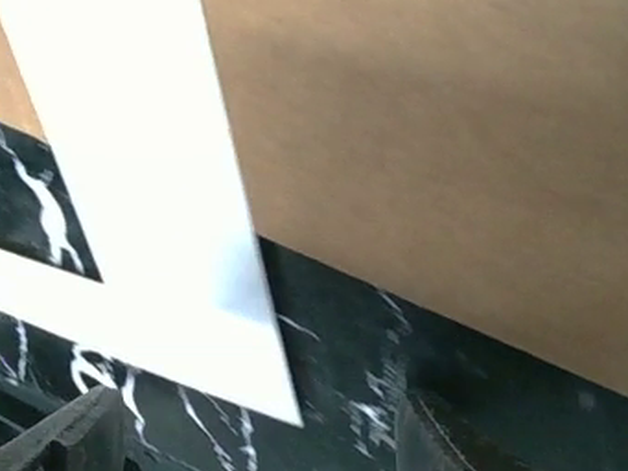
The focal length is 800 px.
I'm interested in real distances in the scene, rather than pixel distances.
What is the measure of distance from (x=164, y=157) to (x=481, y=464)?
0.08 m

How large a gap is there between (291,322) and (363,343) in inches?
0.65

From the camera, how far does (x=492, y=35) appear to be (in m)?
0.10

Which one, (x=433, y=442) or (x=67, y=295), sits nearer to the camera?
(x=433, y=442)

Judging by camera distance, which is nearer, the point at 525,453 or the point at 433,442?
the point at 433,442

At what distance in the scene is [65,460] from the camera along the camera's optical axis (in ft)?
0.35

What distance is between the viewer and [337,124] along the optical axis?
0.12 metres

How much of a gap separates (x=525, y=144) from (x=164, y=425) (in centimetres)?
14.5

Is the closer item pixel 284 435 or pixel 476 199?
pixel 476 199

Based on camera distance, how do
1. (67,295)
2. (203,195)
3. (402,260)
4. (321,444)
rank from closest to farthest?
1. (402,260)
2. (203,195)
3. (321,444)
4. (67,295)

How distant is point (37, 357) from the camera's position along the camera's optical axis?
0.784 ft

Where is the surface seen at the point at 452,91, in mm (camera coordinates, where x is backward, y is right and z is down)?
(-107, 18, -19)

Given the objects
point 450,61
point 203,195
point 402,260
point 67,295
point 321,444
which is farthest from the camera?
point 67,295

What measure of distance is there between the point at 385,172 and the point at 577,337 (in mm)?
37

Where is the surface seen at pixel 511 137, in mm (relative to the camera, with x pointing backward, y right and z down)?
(-106, 25, -13)

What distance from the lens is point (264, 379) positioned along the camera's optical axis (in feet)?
0.56

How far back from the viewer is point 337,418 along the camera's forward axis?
166 mm

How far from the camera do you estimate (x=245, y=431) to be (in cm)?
19.1

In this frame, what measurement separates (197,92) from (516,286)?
0.197 feet

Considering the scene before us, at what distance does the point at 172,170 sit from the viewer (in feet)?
0.49

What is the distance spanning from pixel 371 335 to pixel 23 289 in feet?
0.37

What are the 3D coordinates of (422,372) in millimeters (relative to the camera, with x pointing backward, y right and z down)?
(-143, 20, 25)

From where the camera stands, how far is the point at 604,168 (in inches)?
3.95
